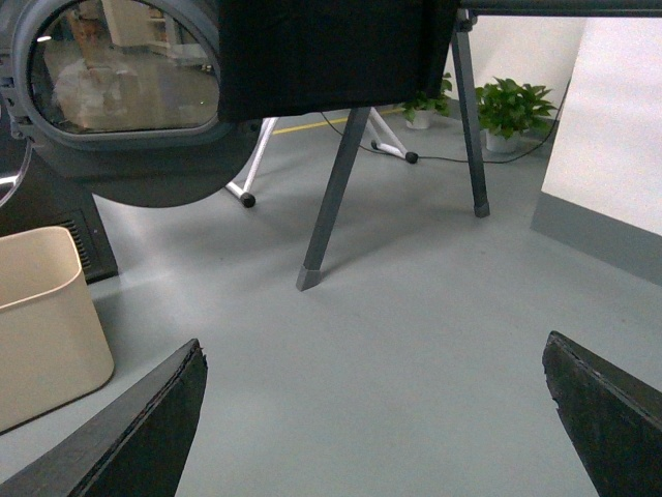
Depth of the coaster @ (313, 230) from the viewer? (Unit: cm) Not in this picture.
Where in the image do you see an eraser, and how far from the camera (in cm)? No eraser visible.
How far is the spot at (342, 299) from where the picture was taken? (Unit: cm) 99.2
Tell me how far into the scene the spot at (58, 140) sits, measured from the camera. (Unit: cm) 77.8
